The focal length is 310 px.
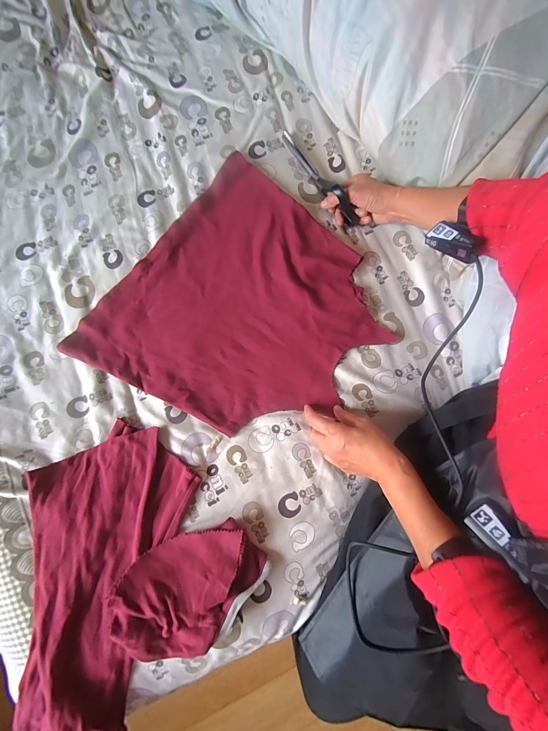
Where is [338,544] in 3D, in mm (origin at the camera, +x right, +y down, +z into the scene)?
(103, 287, 503)

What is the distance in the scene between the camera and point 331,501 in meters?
0.496

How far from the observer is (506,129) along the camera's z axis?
415mm

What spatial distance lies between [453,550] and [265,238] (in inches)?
20.40

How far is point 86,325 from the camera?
530mm

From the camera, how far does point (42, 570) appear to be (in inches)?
17.14

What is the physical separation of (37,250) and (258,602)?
0.689m

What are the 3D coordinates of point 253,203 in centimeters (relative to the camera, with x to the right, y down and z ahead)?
(-3.8, -29.7, 57.5)

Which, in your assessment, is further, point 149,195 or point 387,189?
point 149,195

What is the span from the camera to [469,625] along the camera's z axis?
0.275m

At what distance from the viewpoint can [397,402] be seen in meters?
0.520

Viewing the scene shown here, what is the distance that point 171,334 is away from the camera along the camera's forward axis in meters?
0.540

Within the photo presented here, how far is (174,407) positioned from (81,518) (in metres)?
0.202

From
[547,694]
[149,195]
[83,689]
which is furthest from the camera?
[149,195]

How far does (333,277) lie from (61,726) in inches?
29.53

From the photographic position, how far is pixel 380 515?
43.2 cm

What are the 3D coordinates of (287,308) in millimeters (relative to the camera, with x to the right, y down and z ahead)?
(23, -99, 541)

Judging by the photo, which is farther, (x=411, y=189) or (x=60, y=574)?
(x=411, y=189)

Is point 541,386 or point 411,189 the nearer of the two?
point 541,386

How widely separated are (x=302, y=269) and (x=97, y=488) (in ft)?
1.578

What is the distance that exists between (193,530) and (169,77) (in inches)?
33.30

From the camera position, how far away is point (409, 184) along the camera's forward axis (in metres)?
0.511

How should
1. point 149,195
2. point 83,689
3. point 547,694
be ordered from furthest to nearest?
1. point 149,195
2. point 83,689
3. point 547,694
